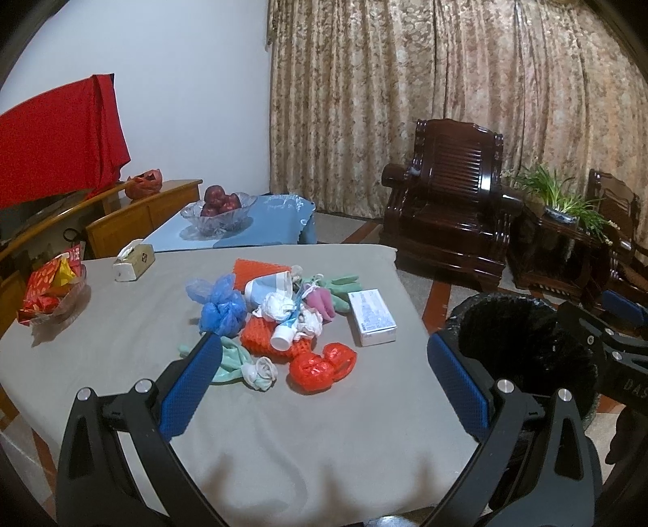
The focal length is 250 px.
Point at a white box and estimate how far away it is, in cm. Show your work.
Location: (372, 322)
Edges: (355, 321), (390, 312)
Span in pixels = √((390 − 355)² + (321 − 312)²) = 36 px
Actual span ≈ 5.8 cm
Distance = focal length × actual span ÷ span in pixels = 250 × 5.8 ÷ 36 = 40.3 cm
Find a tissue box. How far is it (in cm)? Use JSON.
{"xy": [133, 260], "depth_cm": 51.0}
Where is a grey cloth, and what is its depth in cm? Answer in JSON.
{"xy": [283, 425], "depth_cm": 25.0}
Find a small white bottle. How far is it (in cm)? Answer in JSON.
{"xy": [281, 338], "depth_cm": 30.5}
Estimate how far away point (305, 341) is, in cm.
34.1
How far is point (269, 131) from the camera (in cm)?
238.7
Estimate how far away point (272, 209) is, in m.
0.96
